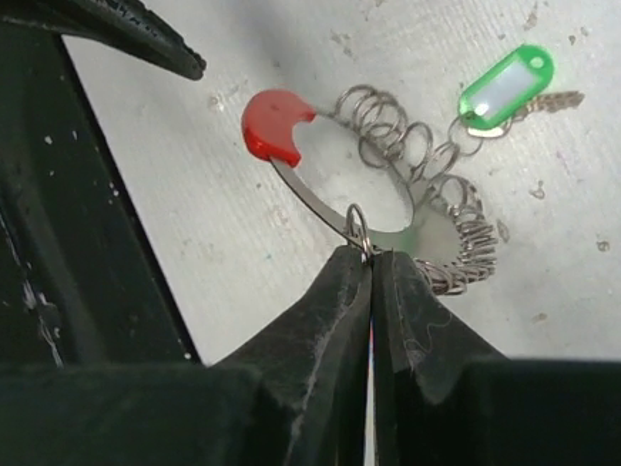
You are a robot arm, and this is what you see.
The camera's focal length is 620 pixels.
Nudging the green tag @ (507, 84) so it sits further from the image's vertical centre line means moving it which way, left or right? right
Scanning the photo from its left edge to its right, does the centre come after or before the green tag @ (507, 84)? before
